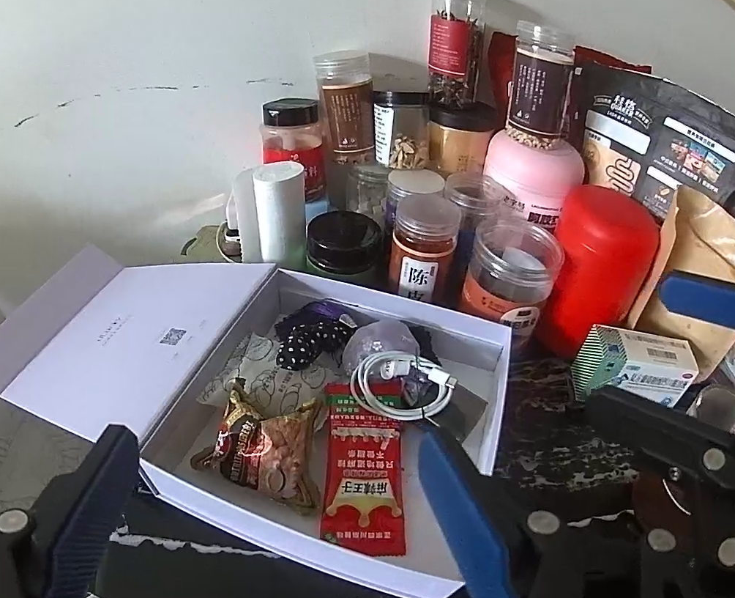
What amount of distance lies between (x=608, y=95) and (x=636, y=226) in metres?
0.174

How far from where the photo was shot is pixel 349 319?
411 mm

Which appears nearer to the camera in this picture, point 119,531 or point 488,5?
point 119,531

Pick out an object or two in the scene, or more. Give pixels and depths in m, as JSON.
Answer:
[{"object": "pink jar", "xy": [532, 173], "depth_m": 0.416}, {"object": "red canister", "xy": [605, 264], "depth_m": 0.367}, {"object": "polka-dot black pouch", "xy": [312, 338], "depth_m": 0.365}, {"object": "red snack packet", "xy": [364, 484], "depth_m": 0.306}, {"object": "small green-white carton", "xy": [642, 363], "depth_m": 0.350}, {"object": "white box", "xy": [501, 389], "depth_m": 0.342}]

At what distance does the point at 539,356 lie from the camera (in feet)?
1.458

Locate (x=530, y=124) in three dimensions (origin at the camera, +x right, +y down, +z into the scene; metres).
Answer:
(0.167, -0.168, 0.404)

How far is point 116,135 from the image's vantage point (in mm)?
474

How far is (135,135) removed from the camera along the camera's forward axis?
47.9cm

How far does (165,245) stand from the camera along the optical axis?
585 mm

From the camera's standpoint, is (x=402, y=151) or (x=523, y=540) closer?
(x=523, y=540)

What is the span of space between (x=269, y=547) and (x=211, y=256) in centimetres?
36.5

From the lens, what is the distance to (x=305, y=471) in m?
0.307

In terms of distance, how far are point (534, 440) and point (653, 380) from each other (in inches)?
5.19

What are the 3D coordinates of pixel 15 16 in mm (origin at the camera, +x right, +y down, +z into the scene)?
(-400, -354, 339)

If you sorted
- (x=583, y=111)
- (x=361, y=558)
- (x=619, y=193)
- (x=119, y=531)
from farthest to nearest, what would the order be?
1. (x=583, y=111)
2. (x=619, y=193)
3. (x=119, y=531)
4. (x=361, y=558)

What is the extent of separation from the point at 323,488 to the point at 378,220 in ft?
0.967

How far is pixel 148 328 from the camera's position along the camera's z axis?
0.376 m

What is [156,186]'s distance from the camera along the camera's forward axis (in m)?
0.529
